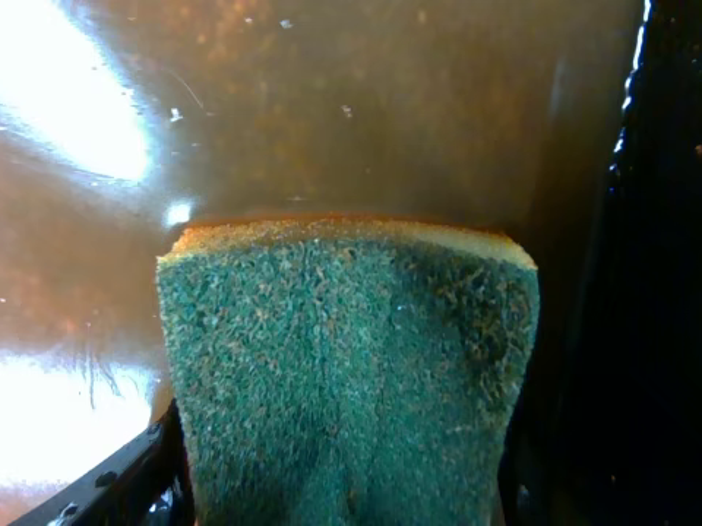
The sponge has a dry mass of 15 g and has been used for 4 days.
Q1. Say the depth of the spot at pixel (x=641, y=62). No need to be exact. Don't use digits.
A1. eight centimetres

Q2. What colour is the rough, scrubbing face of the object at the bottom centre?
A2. The rough face is green.

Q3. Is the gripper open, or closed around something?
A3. Closed around a sponge

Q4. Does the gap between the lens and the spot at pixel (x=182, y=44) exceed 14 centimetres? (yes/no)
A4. no

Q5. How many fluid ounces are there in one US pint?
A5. There are 16 US fluid ounces in one US pint.

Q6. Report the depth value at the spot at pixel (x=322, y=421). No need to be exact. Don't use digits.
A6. eight centimetres

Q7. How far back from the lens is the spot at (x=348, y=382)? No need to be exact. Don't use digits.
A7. eight centimetres

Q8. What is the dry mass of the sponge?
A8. 15 g

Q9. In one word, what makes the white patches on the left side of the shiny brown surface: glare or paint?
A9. Glare

